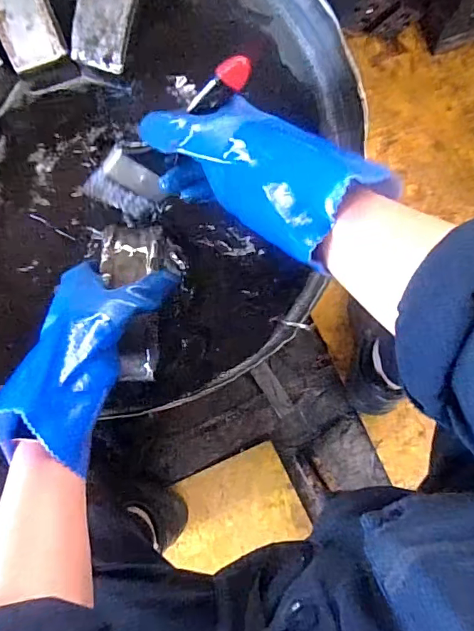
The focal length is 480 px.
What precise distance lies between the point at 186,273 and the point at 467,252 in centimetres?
31.4

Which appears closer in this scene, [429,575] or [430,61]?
[429,575]

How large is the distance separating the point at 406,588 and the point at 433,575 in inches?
0.61

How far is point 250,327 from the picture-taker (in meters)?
0.522

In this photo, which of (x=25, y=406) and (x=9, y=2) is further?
(x=9, y=2)

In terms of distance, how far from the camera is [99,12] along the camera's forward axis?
46.6 cm

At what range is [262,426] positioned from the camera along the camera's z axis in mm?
807

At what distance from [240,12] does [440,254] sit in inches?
16.85

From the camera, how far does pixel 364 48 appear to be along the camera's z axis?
0.844m

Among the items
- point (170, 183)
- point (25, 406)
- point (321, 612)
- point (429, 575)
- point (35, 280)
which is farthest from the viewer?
point (35, 280)

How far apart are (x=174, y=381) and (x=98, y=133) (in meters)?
0.287

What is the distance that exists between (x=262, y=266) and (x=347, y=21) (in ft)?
1.674

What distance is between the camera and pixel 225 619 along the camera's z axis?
0.398m

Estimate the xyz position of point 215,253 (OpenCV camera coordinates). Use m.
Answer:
(-0.025, -0.068, 0.522)

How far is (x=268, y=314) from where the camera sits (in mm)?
523

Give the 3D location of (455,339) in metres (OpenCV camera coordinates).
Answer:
(0.117, 0.013, 0.263)

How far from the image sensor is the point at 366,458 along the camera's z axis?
803 mm

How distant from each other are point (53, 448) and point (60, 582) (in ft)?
0.293

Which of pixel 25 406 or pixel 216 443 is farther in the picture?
pixel 216 443

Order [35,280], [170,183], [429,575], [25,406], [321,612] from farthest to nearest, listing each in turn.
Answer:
[35,280], [170,183], [25,406], [321,612], [429,575]

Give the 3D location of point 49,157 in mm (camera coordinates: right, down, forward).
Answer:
(-209, -176, 517)

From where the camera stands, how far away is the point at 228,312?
0.524 metres

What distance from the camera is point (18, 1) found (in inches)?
17.92
